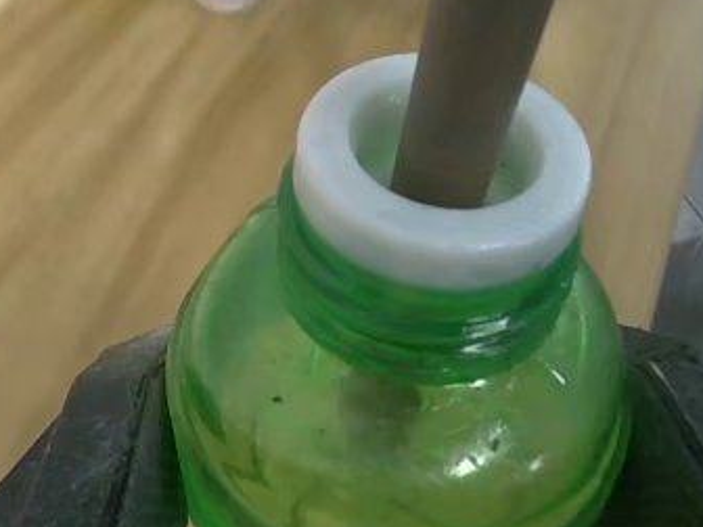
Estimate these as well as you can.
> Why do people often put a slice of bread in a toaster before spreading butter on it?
Toasting makes the bread warm and crisp, so the butter melts into it easily.
> From where this photo was taken, how far away is the bottle at column 396, row 467?
66 millimeters.
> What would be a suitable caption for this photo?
A gripper holds a translucent green bottle with a stick poking out of its neck.
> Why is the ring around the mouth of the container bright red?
The ring around the mouth isn't red; it is white.
> What is the distance between the camera and the spot at pixel column 97, row 3?
280 millimeters.
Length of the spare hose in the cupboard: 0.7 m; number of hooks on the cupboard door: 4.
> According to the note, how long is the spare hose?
0.7 m
> Which has the larger depth value, the spot at pixel column 678, row 373 or the spot at pixel column 635, row 36?
The spot at pixel column 635, row 36.
> Could you figure out which of the spot at pixel column 356, row 268 and the spot at pixel column 591, row 55 is farther away?
The spot at pixel column 591, row 55.
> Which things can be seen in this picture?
A green bottle with a white rim, a grey-brown rod, dark gripper fingers and a wood-grain surface.
